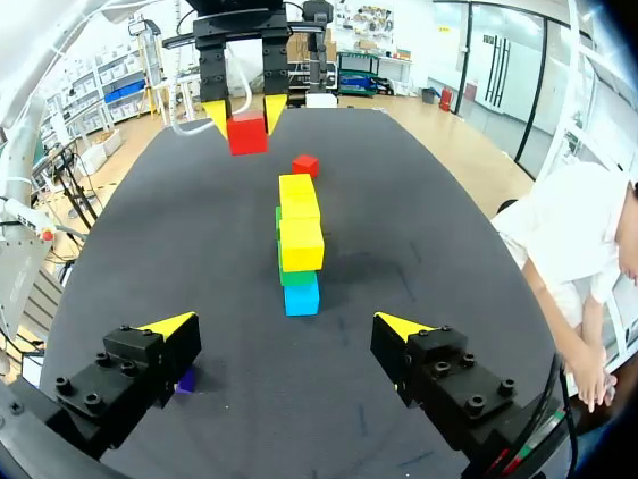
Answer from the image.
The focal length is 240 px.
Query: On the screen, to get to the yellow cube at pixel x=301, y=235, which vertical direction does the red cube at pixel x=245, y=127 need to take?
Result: down
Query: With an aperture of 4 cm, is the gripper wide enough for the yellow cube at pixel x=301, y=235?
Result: yes
